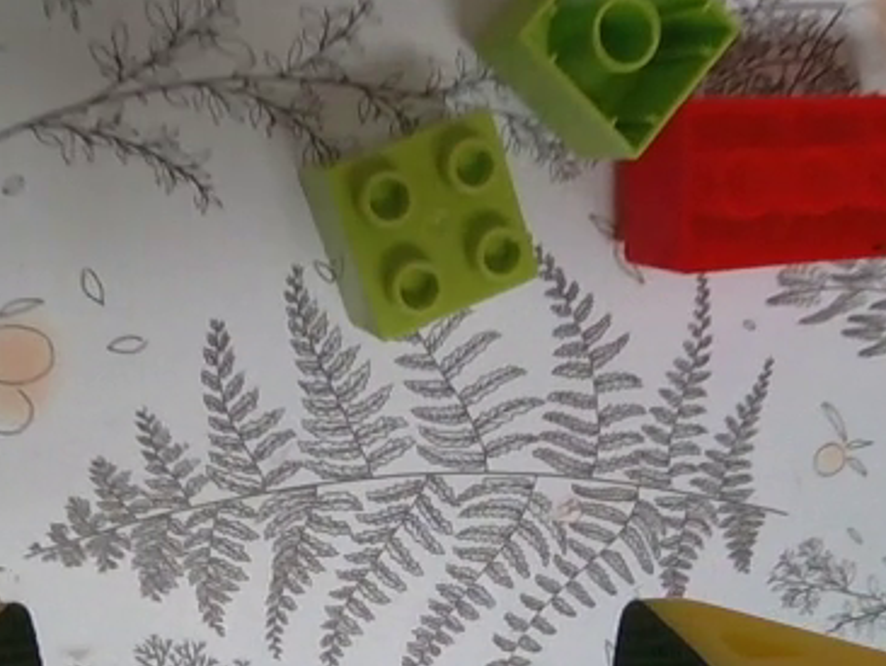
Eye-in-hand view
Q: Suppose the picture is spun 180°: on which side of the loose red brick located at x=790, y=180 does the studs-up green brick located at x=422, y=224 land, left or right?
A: right
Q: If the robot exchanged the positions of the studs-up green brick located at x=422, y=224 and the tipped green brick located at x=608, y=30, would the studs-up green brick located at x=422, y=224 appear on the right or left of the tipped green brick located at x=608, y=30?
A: right
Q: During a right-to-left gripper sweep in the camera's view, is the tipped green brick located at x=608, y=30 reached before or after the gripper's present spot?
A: before
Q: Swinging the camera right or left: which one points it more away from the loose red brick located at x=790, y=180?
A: left
